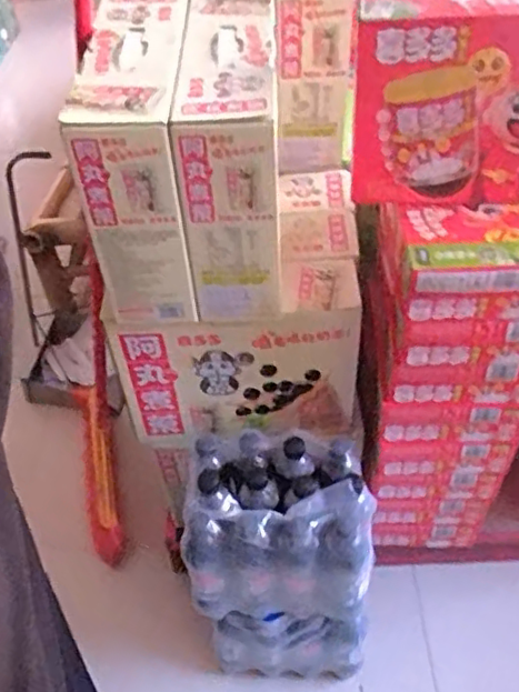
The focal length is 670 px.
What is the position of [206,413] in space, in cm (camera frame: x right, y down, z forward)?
(-8.4, 11.0, 105.3)

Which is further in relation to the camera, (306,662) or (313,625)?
(306,662)

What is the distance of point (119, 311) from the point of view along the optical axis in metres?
0.891

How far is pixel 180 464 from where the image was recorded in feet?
3.769

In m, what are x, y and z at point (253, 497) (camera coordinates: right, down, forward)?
(-0.008, 0.217, 0.934)

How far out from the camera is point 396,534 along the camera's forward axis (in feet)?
3.992

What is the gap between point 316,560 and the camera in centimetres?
88.4

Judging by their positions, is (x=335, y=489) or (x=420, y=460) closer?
(x=335, y=489)

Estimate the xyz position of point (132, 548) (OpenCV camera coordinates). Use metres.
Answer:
(-0.252, 0.405, 1.299)

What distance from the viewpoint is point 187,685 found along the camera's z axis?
1202 millimetres

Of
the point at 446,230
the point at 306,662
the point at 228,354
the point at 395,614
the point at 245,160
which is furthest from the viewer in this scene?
the point at 395,614

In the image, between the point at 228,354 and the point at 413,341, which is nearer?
the point at 413,341

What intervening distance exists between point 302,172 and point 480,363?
1.543 ft

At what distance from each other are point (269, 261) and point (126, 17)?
1.366 feet

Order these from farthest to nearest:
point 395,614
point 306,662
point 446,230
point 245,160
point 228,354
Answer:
point 395,614
point 306,662
point 228,354
point 446,230
point 245,160

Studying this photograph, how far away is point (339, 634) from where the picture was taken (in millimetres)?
1032

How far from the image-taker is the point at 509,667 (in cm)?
117.9

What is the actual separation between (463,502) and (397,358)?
15.12 inches

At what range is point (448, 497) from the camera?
3.683 ft

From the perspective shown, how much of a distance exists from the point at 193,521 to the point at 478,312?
451 millimetres

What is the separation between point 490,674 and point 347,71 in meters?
1.072

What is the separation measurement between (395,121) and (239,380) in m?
0.418

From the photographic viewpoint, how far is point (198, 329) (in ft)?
3.031
